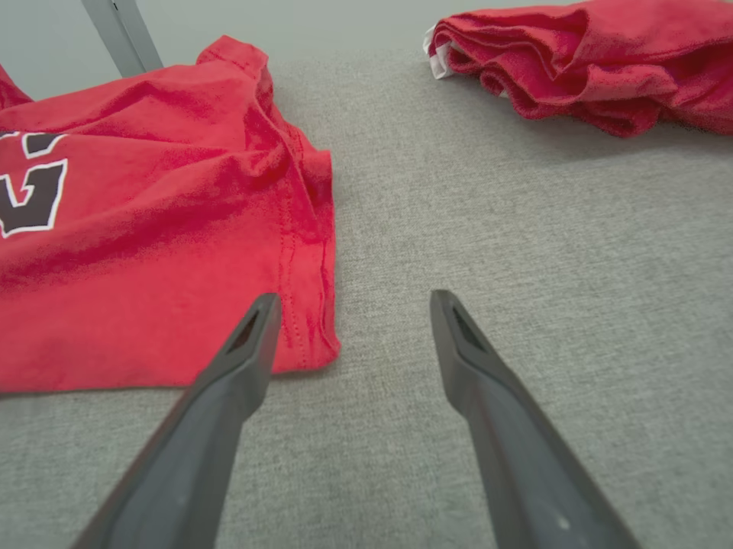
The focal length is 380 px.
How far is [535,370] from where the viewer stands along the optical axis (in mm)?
128

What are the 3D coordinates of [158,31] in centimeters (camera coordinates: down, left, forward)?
(-37.7, 32.1, 54.9)

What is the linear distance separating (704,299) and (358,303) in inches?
4.93

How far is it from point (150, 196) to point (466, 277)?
0.456ft

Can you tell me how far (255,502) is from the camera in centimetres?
10.9

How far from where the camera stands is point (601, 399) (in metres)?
0.121

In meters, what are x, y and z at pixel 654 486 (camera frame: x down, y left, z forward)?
(0.059, -0.080, 0.106)

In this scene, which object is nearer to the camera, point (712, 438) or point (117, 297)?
point (712, 438)

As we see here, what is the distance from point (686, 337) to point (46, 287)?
0.243 m

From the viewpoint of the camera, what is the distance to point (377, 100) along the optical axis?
0.244 metres

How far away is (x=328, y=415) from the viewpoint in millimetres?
123

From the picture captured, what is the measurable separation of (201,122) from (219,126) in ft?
0.053

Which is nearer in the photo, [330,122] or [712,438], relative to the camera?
[712,438]

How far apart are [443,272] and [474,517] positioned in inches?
3.28

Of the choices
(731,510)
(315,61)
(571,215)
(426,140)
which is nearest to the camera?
(731,510)

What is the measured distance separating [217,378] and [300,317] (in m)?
0.062

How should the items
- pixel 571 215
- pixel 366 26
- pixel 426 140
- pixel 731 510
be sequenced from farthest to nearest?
pixel 366 26, pixel 426 140, pixel 571 215, pixel 731 510

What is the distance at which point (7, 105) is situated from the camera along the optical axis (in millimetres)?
243

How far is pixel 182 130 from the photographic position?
0.693 feet

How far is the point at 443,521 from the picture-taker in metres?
0.105

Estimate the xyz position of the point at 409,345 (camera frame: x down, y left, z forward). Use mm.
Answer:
(25, -15, 135)

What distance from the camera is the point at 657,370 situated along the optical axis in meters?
0.125

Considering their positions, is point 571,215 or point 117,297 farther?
point 571,215
